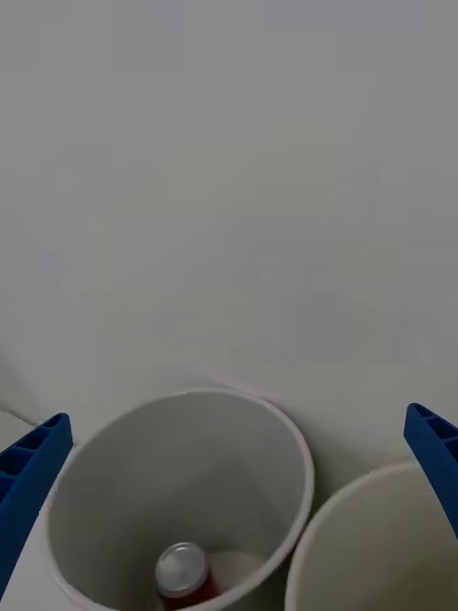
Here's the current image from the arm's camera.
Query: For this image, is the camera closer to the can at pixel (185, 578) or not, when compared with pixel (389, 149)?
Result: no
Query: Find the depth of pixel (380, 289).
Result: It's roughly 29.7 cm from the lens.
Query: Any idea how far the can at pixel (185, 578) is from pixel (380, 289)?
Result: I get 30.1 cm.
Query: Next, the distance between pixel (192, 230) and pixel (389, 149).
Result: About 17.0 cm.
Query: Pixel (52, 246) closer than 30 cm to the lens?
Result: no
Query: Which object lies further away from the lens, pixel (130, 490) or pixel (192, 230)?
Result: Pixel (130, 490), it's more distant.
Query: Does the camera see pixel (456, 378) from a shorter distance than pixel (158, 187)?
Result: yes
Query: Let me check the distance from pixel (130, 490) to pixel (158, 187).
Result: 28.9 cm
